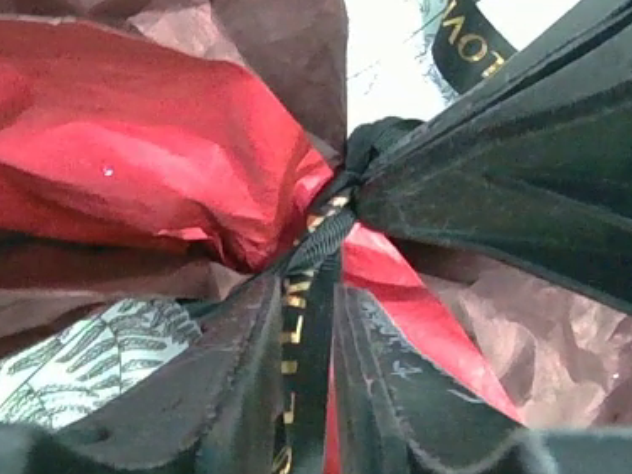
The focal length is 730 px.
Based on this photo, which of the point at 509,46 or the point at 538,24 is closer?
the point at 509,46

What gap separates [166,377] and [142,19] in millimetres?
83

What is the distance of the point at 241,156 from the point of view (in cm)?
14.7

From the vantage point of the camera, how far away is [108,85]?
0.14 metres

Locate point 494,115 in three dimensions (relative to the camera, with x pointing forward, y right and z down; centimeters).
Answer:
(13.3, 3.3, -2.2)

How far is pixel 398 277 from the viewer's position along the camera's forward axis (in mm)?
167

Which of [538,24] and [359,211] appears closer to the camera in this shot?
[359,211]

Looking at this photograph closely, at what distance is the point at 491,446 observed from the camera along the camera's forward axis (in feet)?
0.23

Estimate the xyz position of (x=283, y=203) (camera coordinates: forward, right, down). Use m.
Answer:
(0.156, -0.007, -0.007)

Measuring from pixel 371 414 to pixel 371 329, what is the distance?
30 mm

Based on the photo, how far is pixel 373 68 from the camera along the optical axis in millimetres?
248

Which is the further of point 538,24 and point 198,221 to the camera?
point 538,24

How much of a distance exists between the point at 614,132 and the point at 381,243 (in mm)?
60

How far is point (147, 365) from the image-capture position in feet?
0.68

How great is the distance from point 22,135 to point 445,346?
0.10m

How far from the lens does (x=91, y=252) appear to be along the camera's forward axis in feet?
0.54

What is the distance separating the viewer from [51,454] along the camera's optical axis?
3.8 centimetres

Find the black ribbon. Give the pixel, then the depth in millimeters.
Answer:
[307,324], 153 millimeters
